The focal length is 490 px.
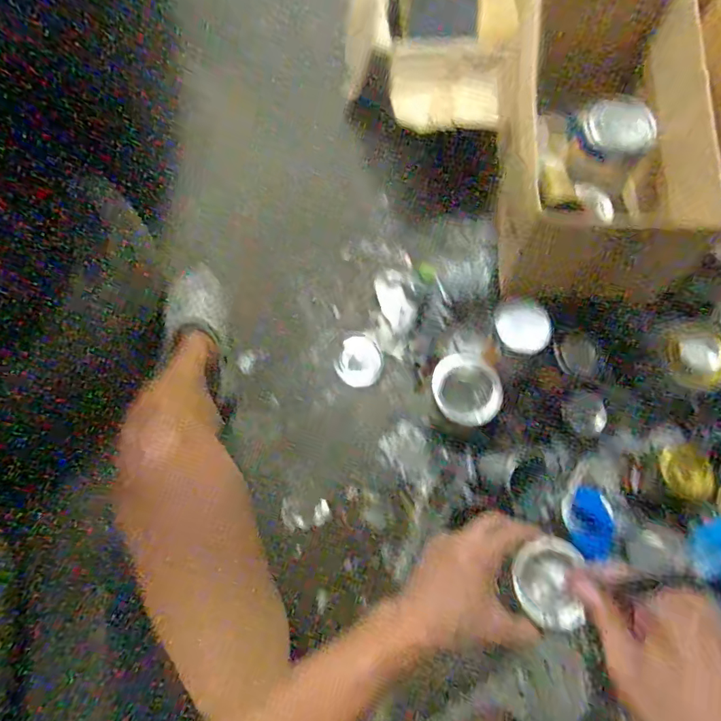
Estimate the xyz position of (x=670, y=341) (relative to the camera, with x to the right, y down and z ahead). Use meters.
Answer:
(0.493, -0.030, 0.777)

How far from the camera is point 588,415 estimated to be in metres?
0.81

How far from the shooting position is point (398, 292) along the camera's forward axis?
947 millimetres

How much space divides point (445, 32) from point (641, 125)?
1.591ft

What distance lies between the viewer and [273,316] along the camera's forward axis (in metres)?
0.98

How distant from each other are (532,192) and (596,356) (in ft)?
1.01

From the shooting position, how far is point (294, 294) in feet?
3.26

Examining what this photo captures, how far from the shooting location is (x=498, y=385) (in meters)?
0.78

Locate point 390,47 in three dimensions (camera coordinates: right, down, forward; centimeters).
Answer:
(5.8, -61.1, 95.4)

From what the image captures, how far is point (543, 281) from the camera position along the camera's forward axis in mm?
839

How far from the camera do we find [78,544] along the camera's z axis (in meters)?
0.34

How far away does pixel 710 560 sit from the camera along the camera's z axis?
0.70m

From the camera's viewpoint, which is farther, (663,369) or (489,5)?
(489,5)

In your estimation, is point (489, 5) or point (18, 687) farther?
point (489, 5)

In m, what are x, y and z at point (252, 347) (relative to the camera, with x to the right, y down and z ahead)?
(-0.213, -0.025, 0.963)

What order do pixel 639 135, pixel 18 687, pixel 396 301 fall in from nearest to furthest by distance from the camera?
pixel 18 687
pixel 639 135
pixel 396 301

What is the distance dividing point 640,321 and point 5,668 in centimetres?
86.6

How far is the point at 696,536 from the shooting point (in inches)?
28.09

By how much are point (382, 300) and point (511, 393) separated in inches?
11.81

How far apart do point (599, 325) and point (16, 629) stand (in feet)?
2.70

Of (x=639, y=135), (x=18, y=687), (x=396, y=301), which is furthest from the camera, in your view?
(x=396, y=301)

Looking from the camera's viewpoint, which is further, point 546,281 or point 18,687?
point 546,281

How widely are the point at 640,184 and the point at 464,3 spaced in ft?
1.84
